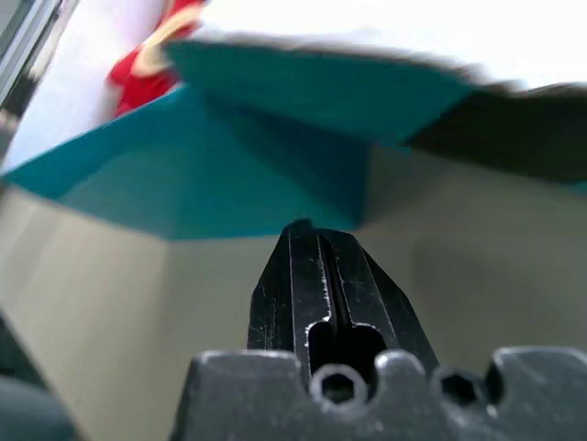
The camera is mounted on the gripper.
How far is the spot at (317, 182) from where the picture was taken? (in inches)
4.2 inches
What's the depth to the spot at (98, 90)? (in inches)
8.0 inches
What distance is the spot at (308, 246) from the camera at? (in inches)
3.0 inches
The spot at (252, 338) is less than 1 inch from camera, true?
nope
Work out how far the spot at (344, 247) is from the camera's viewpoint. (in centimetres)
7.6 centimetres
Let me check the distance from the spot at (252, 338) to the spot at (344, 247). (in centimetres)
2.6 centimetres
